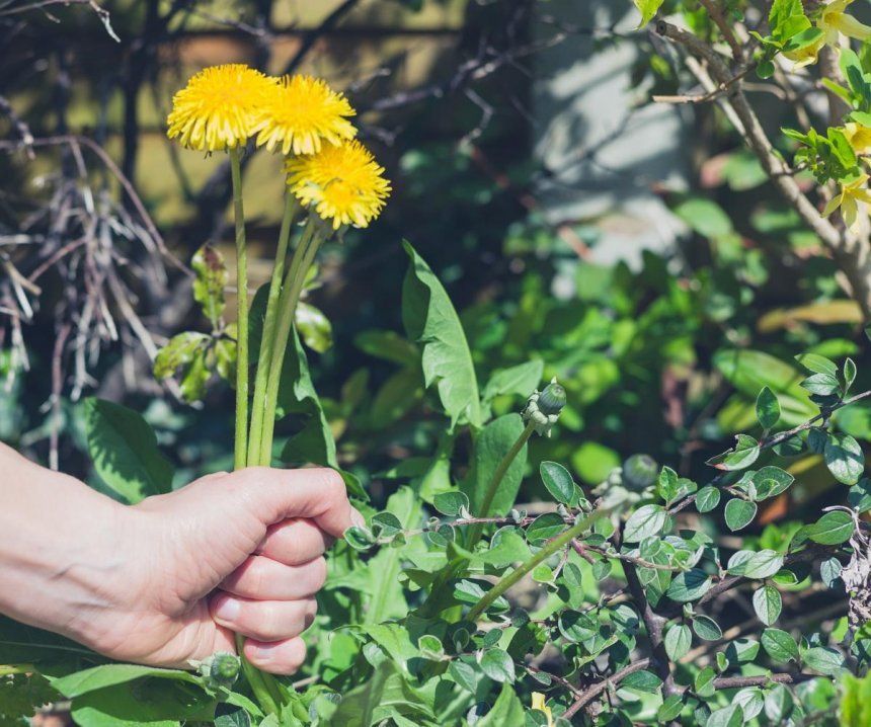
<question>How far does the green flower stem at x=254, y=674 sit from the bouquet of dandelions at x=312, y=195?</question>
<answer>208 millimetres.</answer>
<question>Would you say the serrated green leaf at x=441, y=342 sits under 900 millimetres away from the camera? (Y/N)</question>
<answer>Y.</answer>
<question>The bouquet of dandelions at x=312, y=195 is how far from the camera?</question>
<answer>546 millimetres.</answer>
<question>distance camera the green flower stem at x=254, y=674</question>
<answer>595 millimetres.</answer>
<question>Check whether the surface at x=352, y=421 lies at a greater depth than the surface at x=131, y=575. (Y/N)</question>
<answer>Y.</answer>
